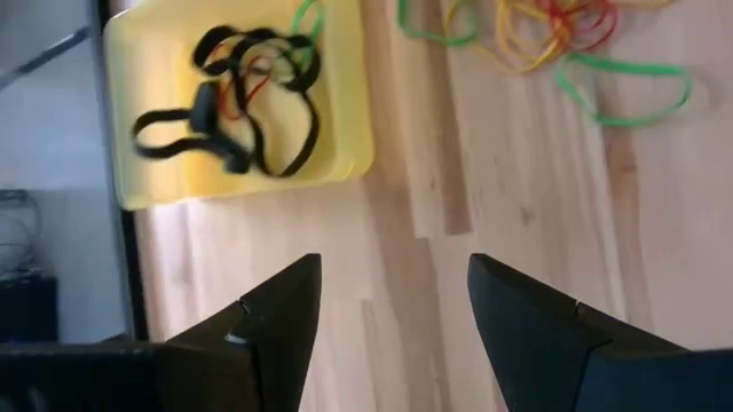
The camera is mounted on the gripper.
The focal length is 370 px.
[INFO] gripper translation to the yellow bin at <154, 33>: Left 23.4 cm, up 9.6 cm, forward 32.1 cm
